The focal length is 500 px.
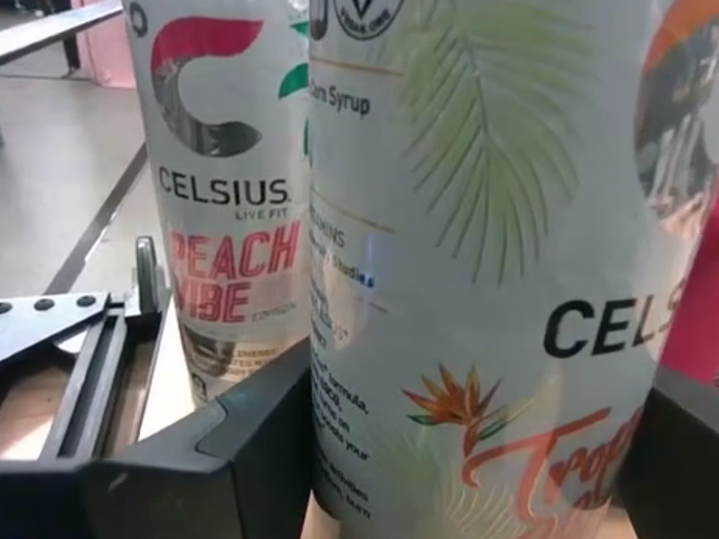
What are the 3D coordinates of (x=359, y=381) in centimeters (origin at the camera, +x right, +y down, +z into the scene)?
(0.0, 1.5, 6.6)

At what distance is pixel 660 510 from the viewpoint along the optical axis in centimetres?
7.3

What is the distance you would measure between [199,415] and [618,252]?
58mm

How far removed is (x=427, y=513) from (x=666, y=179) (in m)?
0.051

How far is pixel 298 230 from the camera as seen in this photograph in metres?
0.147

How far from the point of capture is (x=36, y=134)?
122.59 inches

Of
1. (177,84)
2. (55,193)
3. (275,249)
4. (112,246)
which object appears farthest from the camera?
(55,193)

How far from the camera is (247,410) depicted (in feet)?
0.237

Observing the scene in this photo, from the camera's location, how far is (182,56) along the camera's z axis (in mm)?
122

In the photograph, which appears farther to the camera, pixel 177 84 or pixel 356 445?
pixel 177 84

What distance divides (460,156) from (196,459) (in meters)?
0.045

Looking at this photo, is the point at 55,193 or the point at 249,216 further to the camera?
the point at 55,193

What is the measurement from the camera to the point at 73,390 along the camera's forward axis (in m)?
0.245

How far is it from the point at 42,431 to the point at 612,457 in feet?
0.845

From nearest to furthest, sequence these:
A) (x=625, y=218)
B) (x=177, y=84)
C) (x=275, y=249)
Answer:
(x=625, y=218) < (x=177, y=84) < (x=275, y=249)

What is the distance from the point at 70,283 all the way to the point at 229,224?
194.4cm

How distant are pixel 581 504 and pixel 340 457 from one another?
0.115ft

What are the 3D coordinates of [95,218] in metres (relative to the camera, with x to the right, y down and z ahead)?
(-1.114, -0.218, 2.257)

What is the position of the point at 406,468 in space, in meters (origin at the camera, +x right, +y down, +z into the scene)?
(0.006, 0.026, 0.066)

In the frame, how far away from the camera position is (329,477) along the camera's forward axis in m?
0.078

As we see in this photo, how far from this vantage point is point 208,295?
0.157 m

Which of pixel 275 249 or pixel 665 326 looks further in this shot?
pixel 275 249

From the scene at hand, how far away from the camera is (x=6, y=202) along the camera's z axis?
2354mm
